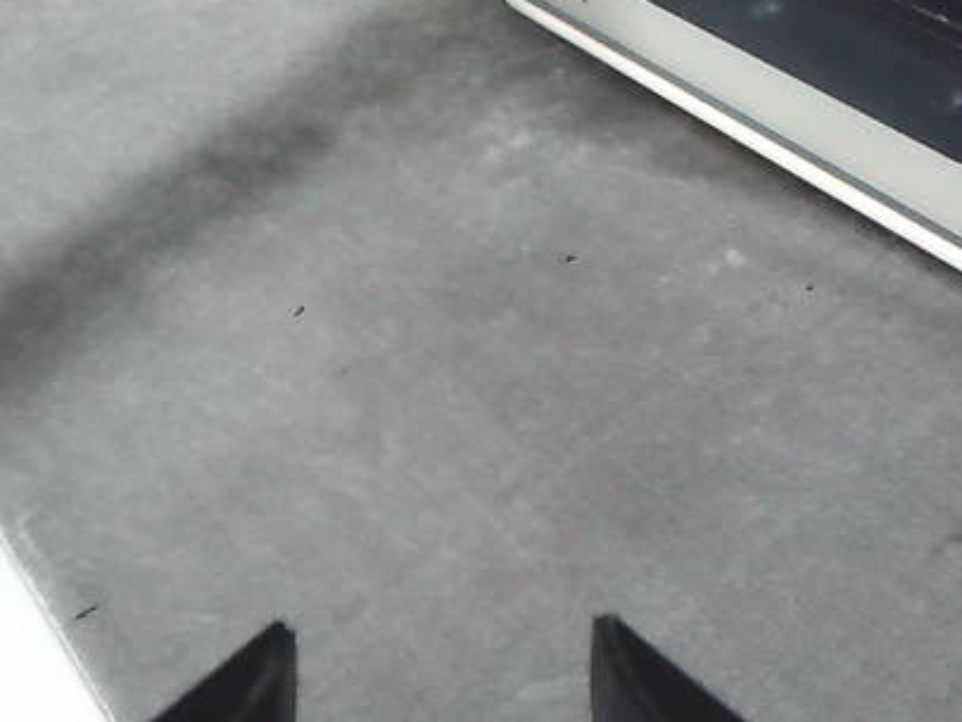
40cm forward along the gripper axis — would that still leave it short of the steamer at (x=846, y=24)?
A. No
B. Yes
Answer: A
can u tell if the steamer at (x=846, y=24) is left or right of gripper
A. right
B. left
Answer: A
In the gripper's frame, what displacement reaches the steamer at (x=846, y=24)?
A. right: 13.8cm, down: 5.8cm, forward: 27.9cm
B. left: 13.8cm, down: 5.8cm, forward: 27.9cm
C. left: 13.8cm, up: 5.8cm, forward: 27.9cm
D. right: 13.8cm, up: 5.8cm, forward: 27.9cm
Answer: D
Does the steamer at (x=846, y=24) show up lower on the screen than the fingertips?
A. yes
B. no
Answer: B
